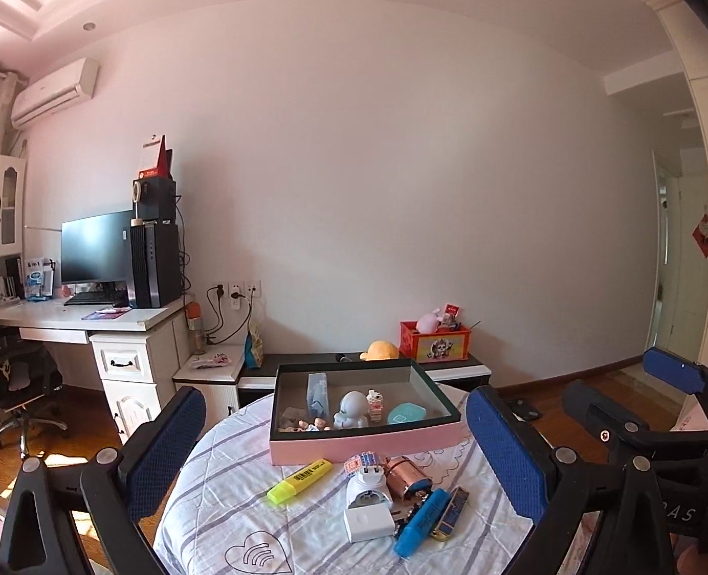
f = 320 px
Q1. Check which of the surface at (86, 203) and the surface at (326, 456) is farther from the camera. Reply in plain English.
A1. Of the surface at (86, 203) and the surface at (326, 456), the more distant from the viewpoint is the surface at (86, 203).

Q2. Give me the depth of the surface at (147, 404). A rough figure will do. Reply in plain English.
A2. The estimated depth of the surface at (147, 404) from the camera is 1.0 meters.

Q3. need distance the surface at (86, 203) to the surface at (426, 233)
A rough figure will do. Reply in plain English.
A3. The actual distance between the surface at (86, 203) and the surface at (426, 233) is close to 2.0 meters.

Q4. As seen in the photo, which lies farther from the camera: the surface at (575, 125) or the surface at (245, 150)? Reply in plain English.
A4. Checking the surface at (575, 125) against the surface at (245, 150), the farther from the camera turns out to be the surface at (575, 125).

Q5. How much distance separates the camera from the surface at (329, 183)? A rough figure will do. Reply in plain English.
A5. The distance from the camera to the surface at (329, 183) comes out to 1.5 meters.

